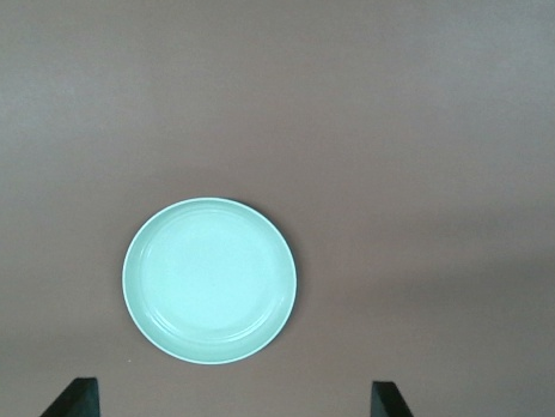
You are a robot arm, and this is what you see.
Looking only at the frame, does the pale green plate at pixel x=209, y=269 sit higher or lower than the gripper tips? higher
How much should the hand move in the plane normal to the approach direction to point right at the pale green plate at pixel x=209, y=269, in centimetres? 5.6 cm left, 4.0 cm down
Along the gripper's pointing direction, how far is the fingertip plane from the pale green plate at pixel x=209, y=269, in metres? about 0.382 m
